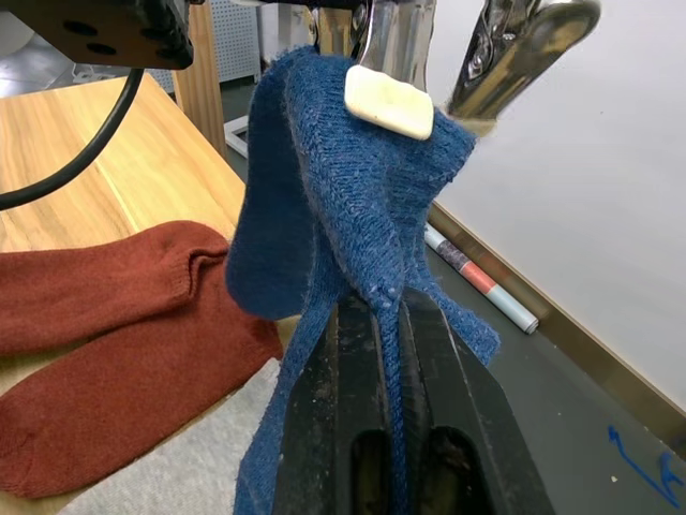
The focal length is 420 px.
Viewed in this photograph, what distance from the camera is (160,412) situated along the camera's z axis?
0.242 metres

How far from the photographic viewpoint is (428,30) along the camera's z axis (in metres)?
0.119

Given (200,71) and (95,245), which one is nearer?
(95,245)

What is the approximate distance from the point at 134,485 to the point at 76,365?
0.081 metres

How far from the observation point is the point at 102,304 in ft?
0.908

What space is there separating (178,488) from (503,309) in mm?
1115

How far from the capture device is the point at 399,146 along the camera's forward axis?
107 millimetres

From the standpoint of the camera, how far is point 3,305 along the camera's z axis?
0.264m

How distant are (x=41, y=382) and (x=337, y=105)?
248 mm

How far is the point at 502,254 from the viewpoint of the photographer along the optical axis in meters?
1.197

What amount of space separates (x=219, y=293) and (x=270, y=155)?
17.4 centimetres

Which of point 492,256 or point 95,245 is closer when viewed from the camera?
point 95,245

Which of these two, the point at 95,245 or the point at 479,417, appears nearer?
the point at 479,417

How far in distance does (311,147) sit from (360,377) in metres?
0.056

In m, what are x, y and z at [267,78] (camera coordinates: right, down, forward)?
(-0.022, -0.051, 0.120)

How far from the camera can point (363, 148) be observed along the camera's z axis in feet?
0.331

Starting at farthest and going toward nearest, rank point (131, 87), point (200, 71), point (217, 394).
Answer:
point (200, 71), point (217, 394), point (131, 87)

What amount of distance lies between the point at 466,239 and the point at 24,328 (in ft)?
3.813

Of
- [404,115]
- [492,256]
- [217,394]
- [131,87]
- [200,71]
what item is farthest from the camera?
[492,256]

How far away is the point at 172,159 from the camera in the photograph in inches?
15.66

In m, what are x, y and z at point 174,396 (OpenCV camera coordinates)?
(-0.101, 0.084, 0.248)

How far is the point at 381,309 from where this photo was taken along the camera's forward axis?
85 millimetres

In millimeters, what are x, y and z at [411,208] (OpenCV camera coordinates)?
(18, -12, 114)
